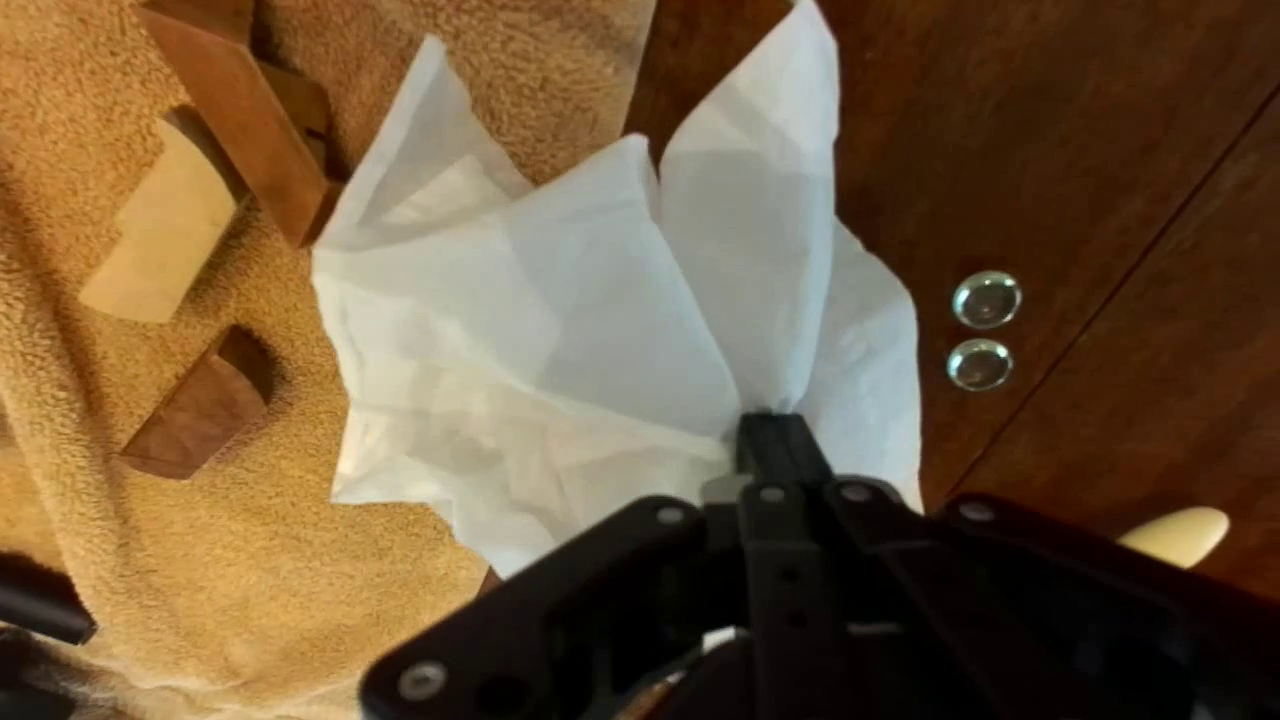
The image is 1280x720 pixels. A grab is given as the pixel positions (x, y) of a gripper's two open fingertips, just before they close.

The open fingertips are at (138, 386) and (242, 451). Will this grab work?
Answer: Yes

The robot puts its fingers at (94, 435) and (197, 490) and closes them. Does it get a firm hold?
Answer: No

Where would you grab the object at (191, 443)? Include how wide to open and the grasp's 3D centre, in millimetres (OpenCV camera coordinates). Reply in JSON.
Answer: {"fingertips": [[155, 354], [276, 431]], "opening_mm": 46, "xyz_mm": [-149, 11, 257]}

